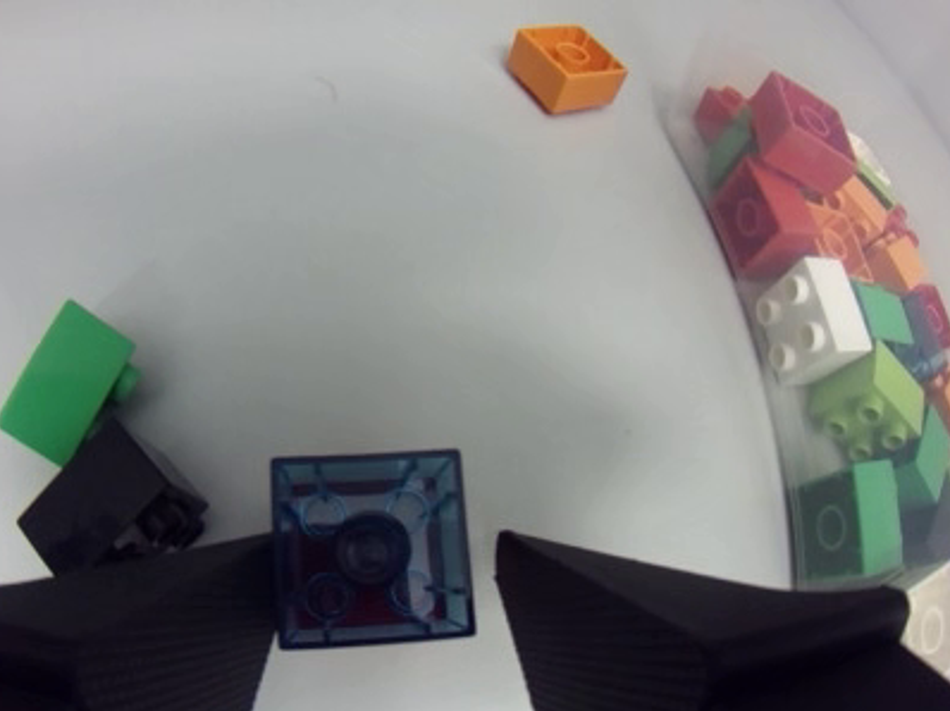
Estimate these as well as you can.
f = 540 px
Is the green brick at (79, 373) down or up from the translucent blue cube at (371, 545) as it appears in the image?
up
Is the translucent blue cube at (371, 545) too wide for a parallel gripper with a 2 inches stroke? True or false?
False.
Taking the translucent blue cube at (371, 545) as the fixed target, in which direction, right or left, must the green brick at (79, 373) travel within the frame?
right
